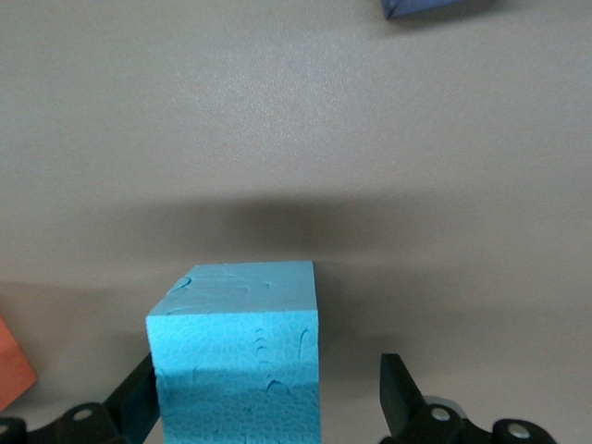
Along the camera's viewing axis, the surface at (x=176, y=297) is 13.8 cm out.
From the viewpoint of this photo, the surface at (x=527, y=83) is 16.8 cm away.
In camera coordinates, the surface at (x=570, y=318) has a depth of 19.1 cm.
The picture puts the surface at (x=492, y=366) at a depth of 19.6 cm.
The surface at (x=261, y=200) appears at a camera distance of 17.5 cm.
